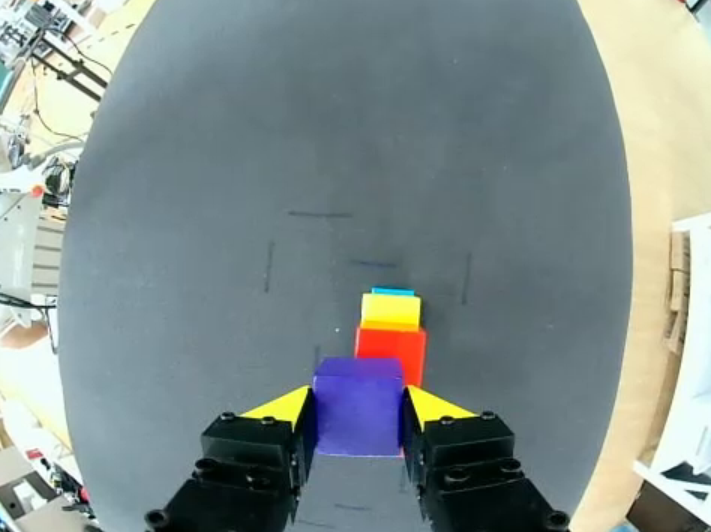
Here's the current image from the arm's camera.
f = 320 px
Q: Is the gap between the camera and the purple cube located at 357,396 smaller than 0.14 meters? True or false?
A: true
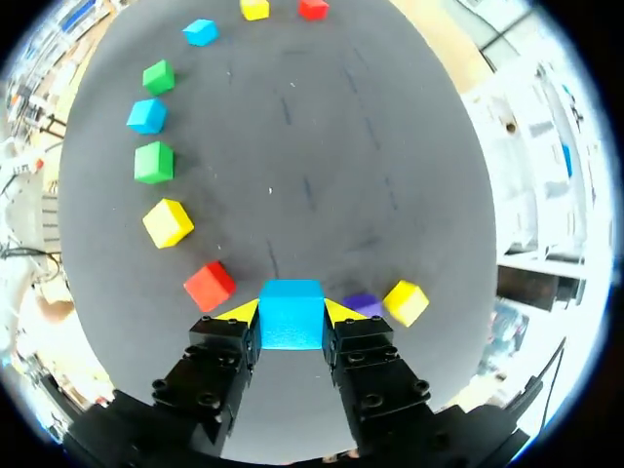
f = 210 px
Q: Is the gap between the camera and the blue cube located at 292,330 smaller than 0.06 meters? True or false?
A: false
